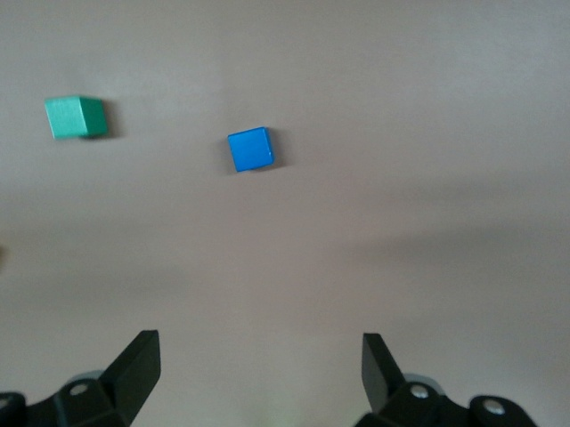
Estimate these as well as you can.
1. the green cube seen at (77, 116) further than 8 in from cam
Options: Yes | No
Yes
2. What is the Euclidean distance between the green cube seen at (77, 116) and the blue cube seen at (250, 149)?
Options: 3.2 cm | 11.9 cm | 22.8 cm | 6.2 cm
22.8 cm
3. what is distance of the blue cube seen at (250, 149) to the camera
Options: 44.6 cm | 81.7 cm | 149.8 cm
44.6 cm
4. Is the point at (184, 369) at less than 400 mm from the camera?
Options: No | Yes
No
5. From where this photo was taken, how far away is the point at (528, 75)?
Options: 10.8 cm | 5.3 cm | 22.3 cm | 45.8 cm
45.8 cm
